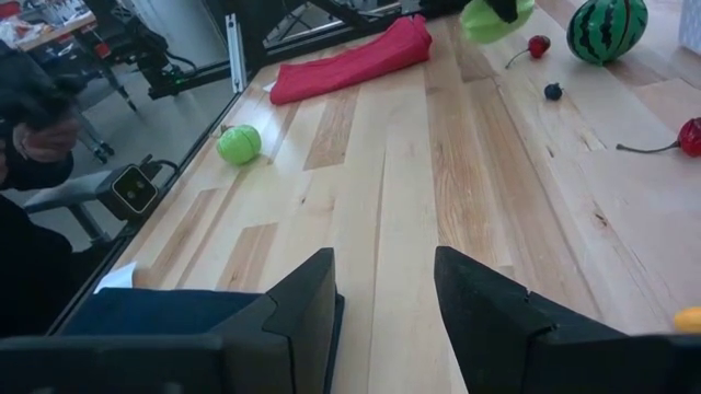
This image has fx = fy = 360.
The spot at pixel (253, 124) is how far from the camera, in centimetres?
51 cm from the camera.
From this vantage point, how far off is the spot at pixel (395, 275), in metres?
About 0.24 m from the camera.
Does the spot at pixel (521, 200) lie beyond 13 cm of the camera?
Yes
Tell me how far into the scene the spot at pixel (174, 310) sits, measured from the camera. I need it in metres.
Depth: 0.26 m.
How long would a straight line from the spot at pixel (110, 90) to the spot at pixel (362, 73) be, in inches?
Roughly 154 in in a straight line.
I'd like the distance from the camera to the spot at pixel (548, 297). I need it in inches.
Looks like 8 in.
